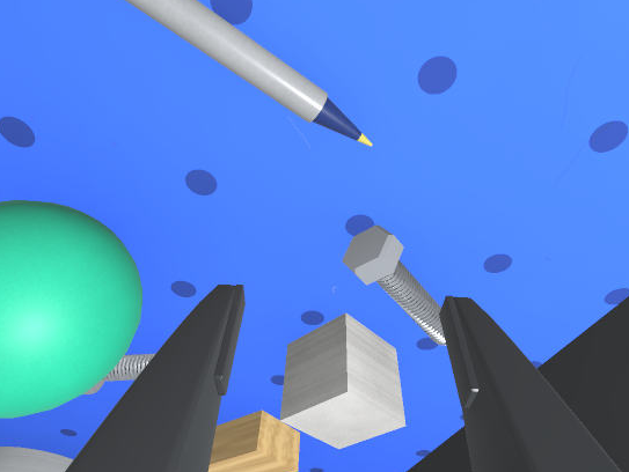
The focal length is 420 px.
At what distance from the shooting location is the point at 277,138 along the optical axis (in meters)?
0.129

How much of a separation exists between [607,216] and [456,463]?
2.306 ft

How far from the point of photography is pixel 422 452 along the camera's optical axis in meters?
0.281

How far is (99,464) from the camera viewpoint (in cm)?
7.8

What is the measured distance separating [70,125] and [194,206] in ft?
0.146

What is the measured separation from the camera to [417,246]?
6.19 inches

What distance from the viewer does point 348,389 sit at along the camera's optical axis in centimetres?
15.8

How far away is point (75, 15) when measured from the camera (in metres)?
0.108

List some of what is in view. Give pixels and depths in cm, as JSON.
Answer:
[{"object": "block", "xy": [251, 451], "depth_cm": 23.2}, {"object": "bolt", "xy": [380, 260], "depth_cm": 13.7}, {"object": "cube", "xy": [342, 384], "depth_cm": 16.1}, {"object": "pen", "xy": [216, 38], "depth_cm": 10.2}, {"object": "ball", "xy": [35, 307], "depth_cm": 10.8}]

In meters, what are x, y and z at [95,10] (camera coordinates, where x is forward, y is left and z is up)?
(0.107, 0.056, 0.058)

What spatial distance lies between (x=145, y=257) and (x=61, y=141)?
0.172ft

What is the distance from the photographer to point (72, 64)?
4.59 inches

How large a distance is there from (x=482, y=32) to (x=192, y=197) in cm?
10.2

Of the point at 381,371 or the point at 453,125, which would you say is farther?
the point at 381,371

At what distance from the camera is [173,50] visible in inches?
4.45

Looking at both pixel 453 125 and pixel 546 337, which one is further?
pixel 546 337

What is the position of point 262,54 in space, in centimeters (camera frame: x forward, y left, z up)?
(10.6, 1.3, 4.6)
